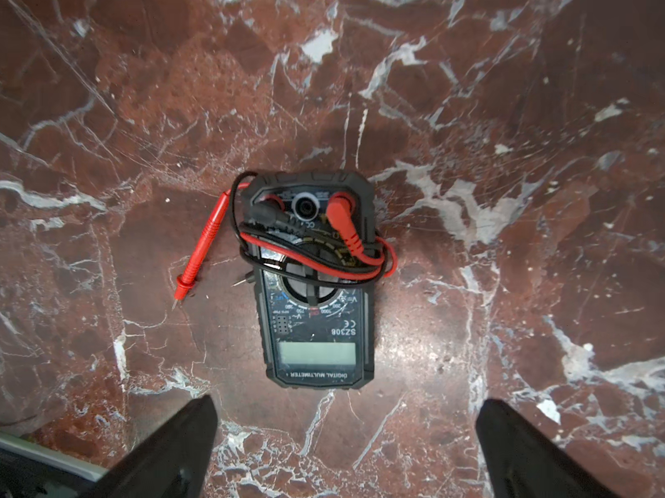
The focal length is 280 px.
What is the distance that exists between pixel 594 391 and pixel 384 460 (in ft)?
0.458

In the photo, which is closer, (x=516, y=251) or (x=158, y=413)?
(x=516, y=251)

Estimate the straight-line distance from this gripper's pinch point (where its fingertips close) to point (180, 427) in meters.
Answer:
0.050

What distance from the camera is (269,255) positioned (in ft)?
0.475

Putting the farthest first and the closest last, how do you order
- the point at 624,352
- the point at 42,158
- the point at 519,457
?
the point at 42,158 → the point at 624,352 → the point at 519,457

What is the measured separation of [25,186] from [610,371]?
433 millimetres

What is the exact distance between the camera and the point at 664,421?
0.497 ft

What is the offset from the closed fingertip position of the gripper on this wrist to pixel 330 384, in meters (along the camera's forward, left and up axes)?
(0.072, 0.006, -0.024)

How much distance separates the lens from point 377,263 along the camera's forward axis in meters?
0.139

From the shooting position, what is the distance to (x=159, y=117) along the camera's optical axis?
19.9cm

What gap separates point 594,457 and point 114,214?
1.184ft

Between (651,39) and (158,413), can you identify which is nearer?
(651,39)

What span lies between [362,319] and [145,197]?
0.588 feet

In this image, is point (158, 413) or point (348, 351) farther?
point (158, 413)

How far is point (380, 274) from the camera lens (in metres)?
0.146

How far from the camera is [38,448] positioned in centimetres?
28.8

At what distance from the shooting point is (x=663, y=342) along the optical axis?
0.479ft

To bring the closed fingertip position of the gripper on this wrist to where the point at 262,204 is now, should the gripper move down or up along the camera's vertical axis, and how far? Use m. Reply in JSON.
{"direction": "up", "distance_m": 0.070}

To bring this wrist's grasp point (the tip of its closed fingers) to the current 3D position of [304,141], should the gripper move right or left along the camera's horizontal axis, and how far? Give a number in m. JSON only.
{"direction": "left", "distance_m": 0.022}

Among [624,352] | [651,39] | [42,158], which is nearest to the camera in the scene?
[651,39]

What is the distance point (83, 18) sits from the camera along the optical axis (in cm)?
20.1

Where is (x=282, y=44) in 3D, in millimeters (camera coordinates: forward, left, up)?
(171, 30, 115)

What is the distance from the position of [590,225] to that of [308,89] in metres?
0.176

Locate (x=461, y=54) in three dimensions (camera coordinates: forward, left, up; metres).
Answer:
(0.149, -0.071, 0.098)

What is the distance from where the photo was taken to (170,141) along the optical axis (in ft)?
0.655

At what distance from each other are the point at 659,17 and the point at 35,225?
1.393ft

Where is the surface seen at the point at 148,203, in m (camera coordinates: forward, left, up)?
(0.212, 0.134, 0.031)
